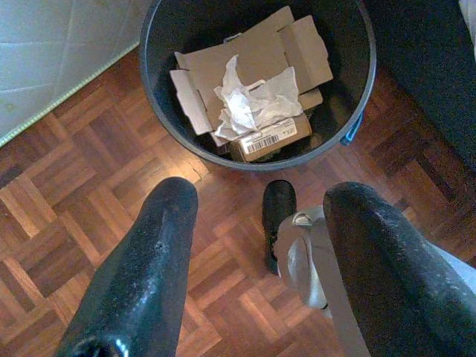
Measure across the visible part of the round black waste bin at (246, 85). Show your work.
True size ≈ 29.1 cm
Opposite edges: (143, 85), (372, 85)
Size in pixels = 372 - 143 = 229 px
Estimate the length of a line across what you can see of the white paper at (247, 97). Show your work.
True size ≈ 13.2 cm
Opposite edges: (219, 97), (297, 97)
Size in pixels = 297 - 219 = 78 px
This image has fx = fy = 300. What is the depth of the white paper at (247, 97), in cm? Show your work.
Distance = focal length * true size / size in pixels = 300 * 13.2 / 78 = 50.8 cm
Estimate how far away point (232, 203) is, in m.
0.66
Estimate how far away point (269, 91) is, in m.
0.51
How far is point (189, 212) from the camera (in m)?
0.09
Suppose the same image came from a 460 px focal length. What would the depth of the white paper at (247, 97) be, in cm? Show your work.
Distance = focal length * true size / size in pixels = 460 * 13.2 / 78 = 77.8 cm
